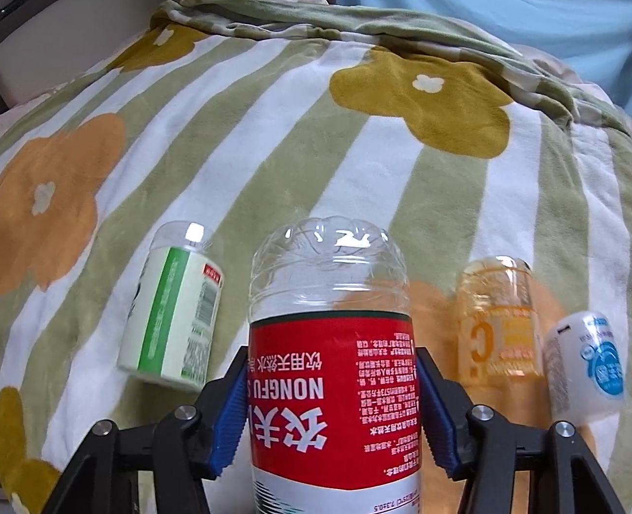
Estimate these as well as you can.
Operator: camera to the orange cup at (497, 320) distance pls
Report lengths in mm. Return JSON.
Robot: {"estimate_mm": 155}
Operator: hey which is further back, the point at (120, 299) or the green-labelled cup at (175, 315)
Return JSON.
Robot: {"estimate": "point at (120, 299)"}
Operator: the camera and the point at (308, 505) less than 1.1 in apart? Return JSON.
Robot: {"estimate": false}
